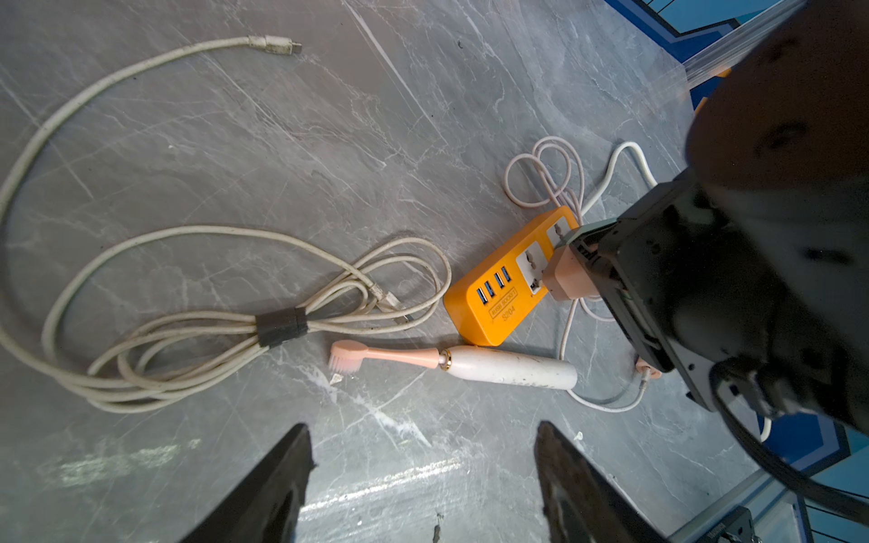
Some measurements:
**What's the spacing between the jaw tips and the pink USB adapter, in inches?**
7.2

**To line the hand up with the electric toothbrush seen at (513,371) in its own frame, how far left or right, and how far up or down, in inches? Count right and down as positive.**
+2.8, +3.6

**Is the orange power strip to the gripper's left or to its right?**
right

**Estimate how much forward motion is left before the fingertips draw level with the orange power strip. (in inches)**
5.5

